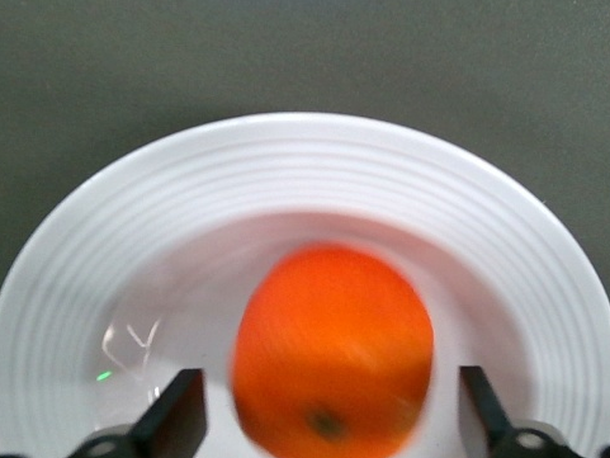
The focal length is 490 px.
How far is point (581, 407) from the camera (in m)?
0.178
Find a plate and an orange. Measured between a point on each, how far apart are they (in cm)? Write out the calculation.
Plate: pixel (124, 292), depth ≈ 16.9 cm
Orange: pixel (332, 352), depth ≈ 13.4 cm
Gap in the image plane ≈ 7.5 cm
Depth gap = 16.9 − 13.4 = 3.5 cm
Straight-line distance = √(gap in the image plane² + depth gap²) = √(7.5² + 3.5²) = 8.3 cm
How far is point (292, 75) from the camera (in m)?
0.170
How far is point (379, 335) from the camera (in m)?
0.138
